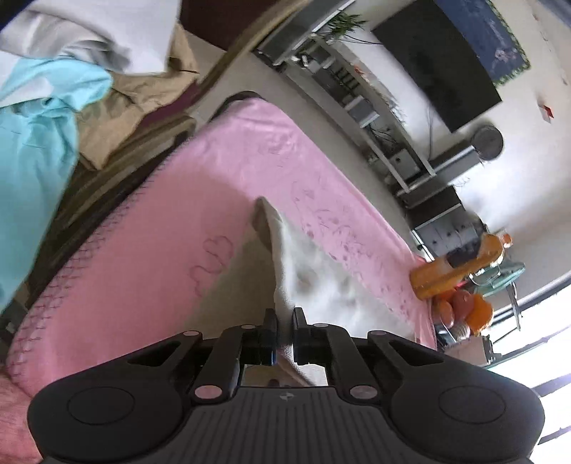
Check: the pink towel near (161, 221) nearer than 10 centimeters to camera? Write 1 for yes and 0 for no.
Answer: 0
